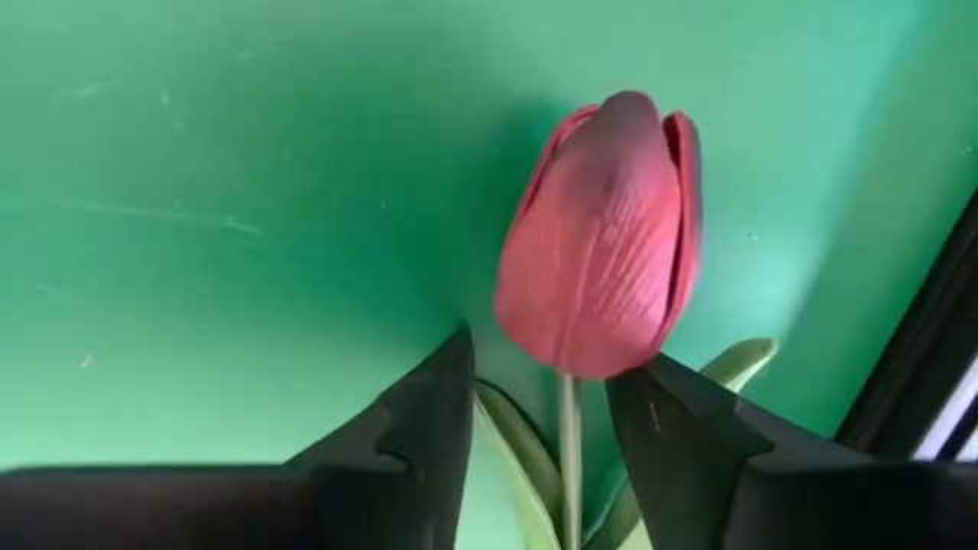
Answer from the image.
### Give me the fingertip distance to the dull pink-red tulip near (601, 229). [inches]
roughly 1.7in

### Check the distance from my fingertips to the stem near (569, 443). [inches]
roughly 0.9in

